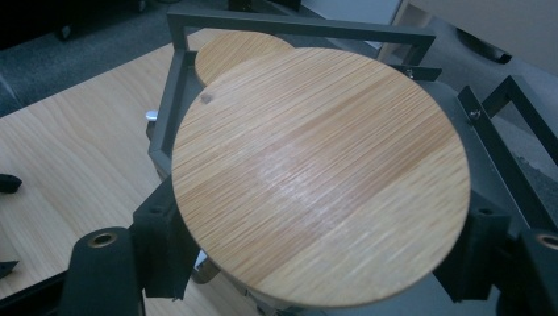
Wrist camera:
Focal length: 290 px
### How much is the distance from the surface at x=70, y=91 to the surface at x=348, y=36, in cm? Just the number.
37.4

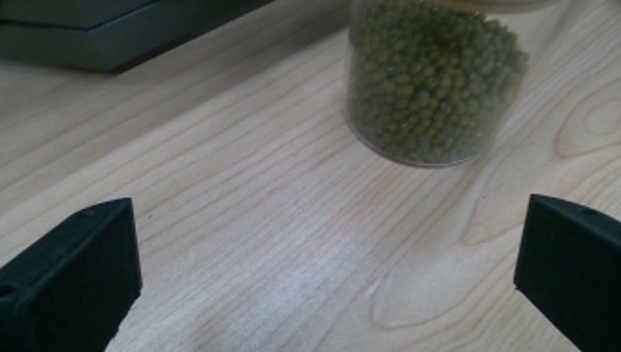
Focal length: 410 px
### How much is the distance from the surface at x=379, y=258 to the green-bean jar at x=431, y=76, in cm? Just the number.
5.5

